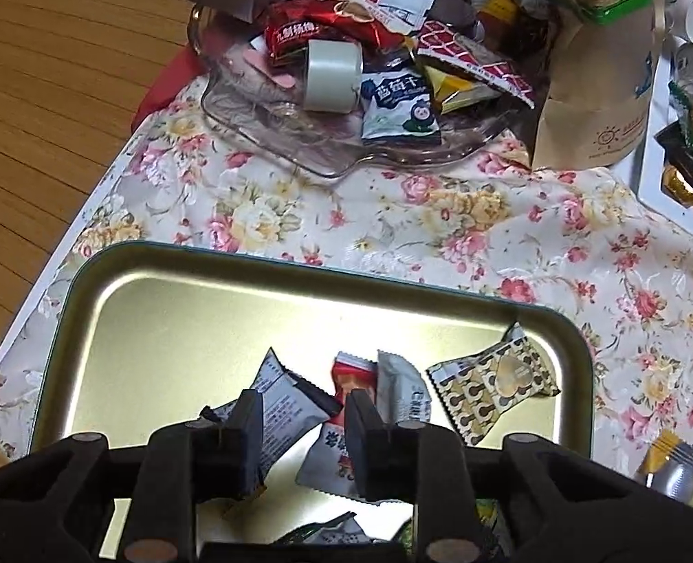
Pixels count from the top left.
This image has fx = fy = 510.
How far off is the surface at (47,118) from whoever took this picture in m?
~0.655 m
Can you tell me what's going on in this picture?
A dark gripper is positioned over a gold-coloured tray holding small wrapped snacks, with a clear dish of more packets behind it on a flowery cloth.
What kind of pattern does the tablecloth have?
It has a floral print of pink and yellow flowers on a pale background.
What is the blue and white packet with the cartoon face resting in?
It is resting in the clear dish, among other snack packets.
